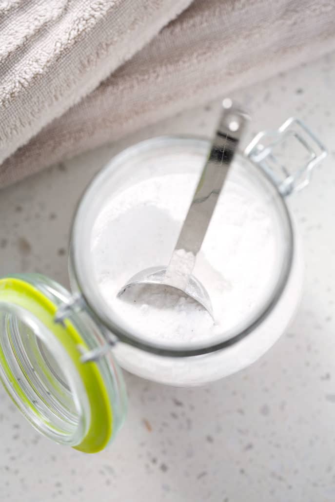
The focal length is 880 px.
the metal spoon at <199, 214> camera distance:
40.0 cm.
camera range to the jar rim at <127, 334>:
36.4 cm.
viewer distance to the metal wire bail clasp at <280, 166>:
38.8 cm.
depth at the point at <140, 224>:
42.6 cm.
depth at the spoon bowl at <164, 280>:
42.2 cm.
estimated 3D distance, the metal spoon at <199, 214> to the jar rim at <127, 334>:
6.9 cm.
